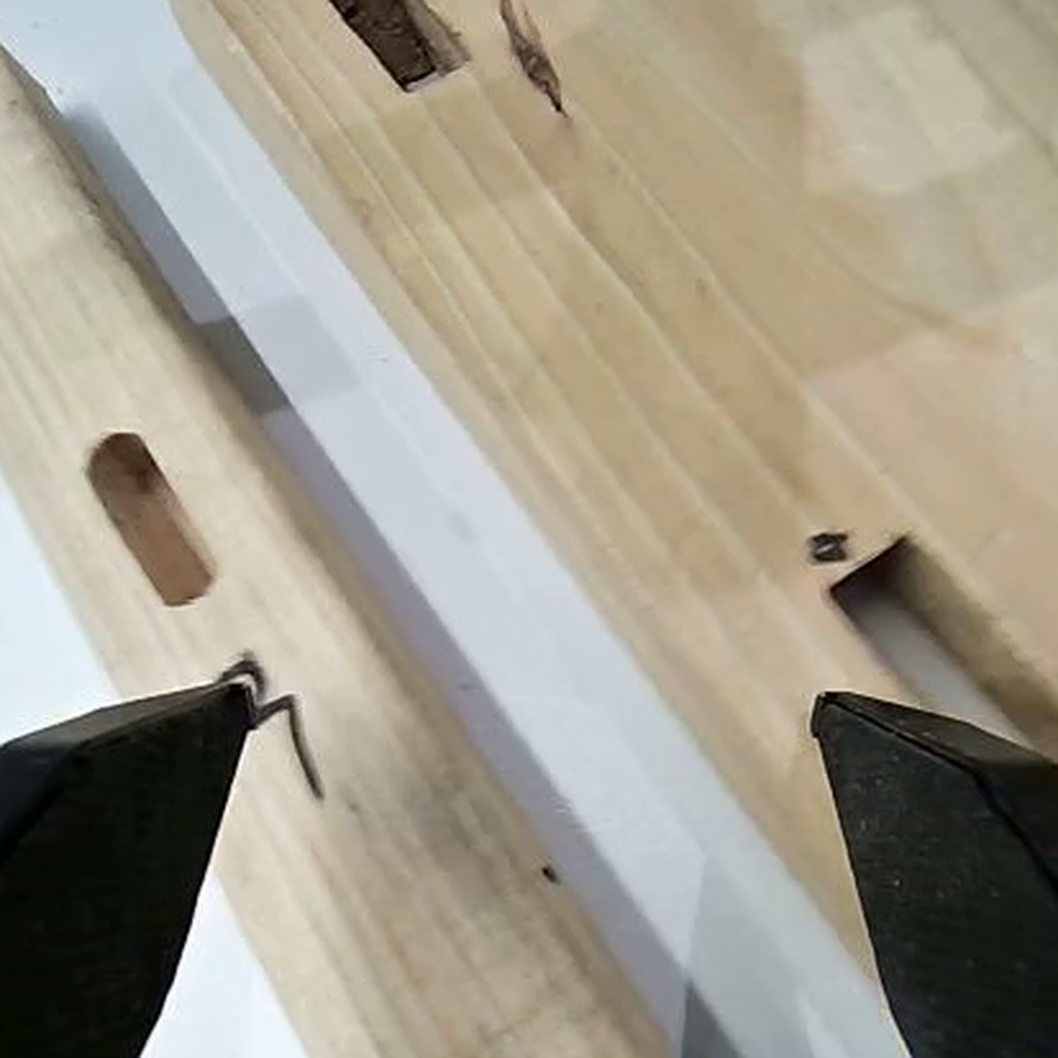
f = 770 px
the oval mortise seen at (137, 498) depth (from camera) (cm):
12.9
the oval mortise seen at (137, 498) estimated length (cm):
3.2
